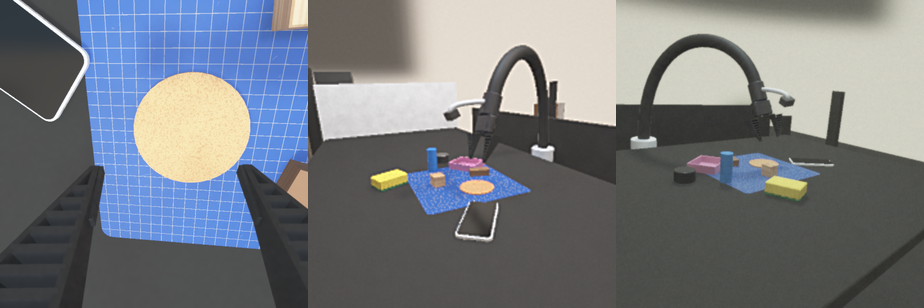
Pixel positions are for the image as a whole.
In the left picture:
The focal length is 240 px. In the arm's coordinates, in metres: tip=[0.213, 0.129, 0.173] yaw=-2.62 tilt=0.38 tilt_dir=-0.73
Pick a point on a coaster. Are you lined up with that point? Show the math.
Coaster: at (192, 127)
Spot straight below the gripper: (175, 125)
Gap right in the picture ≈ 0.014 m
Gap up in the picture ≈ -0.001 m
Picture right, in the arm's axes = (cos(yaw), sin(yaw)) = (cos(-2.62), sin(-2.62)) = (-0.867, -0.498)
Picture up, in the arm's axes = (-sin(yaw), cos(yaw)) = (0.498, -0.867)
Move = gap right · picture right + gap up · picture up = 0.014 · (-0.867, -0.498) + (-0.001) · (0.498, -0.867) = (-0.013, -0.006) m
Target = tip + move = (0.213, 0.129) + (-0.013, -0.006) = (0.200, 0.123) m
Length of the move = √((-0.013)² + (-0.006)²) = 0.014 m
Lined up (within 0.02 m)? 0.014 < 0.02, so yes
